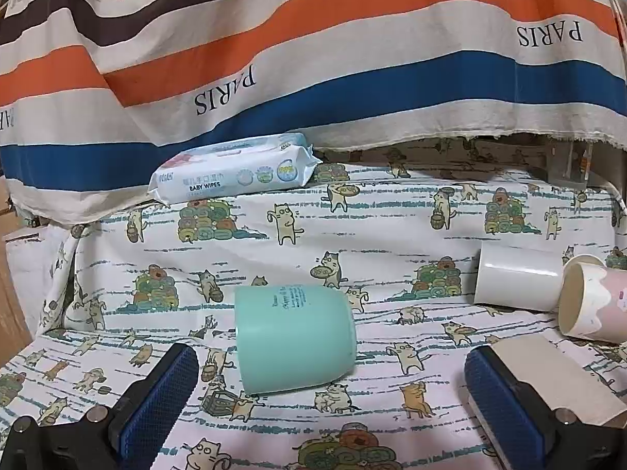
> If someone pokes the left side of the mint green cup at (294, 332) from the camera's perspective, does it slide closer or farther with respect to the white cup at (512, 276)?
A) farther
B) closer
B
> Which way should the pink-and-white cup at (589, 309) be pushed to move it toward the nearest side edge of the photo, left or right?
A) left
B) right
B
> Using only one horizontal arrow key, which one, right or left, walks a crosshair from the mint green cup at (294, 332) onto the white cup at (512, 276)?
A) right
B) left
A
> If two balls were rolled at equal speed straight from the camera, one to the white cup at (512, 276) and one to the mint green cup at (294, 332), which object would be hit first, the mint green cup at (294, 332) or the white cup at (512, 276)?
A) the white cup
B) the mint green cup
B
